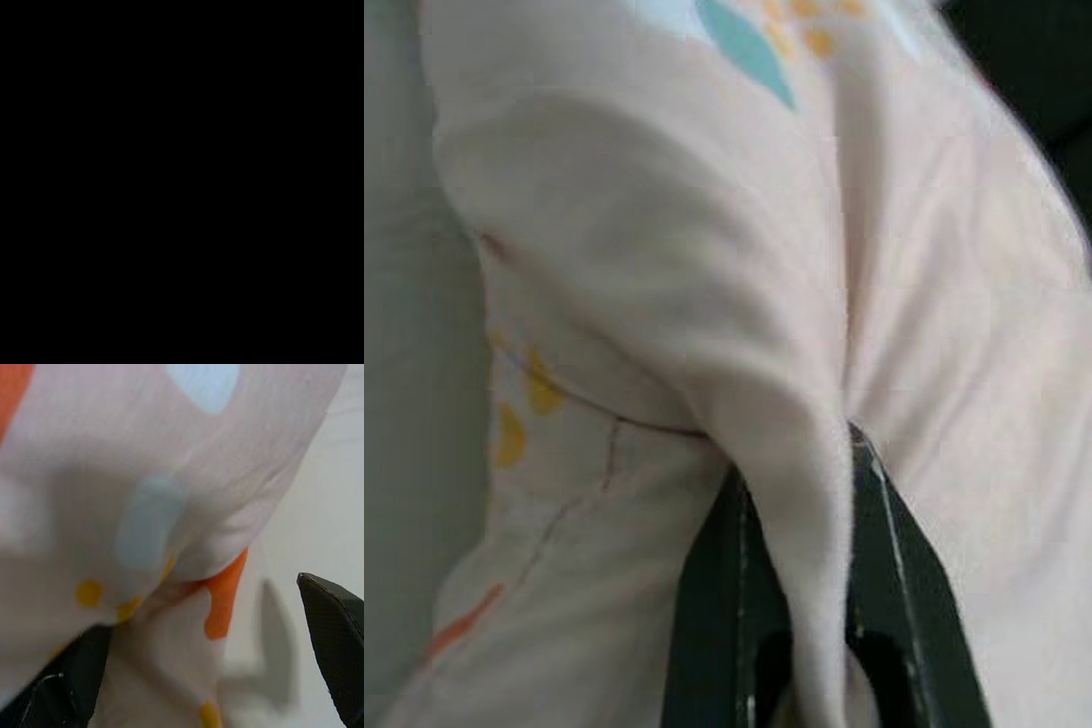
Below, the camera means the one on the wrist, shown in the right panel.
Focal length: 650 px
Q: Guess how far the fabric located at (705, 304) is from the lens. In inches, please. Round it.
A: Roughly 3 inches.
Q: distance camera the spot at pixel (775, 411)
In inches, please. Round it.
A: Somewhere near 3 inches.
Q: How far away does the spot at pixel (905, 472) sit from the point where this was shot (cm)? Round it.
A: Maybe 11 centimetres.
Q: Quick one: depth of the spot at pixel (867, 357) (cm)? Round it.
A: Its depth is about 11 centimetres.
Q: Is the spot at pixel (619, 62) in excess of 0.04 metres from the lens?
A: yes
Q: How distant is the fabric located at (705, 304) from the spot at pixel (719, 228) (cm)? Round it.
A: Roughly 1 centimetre.
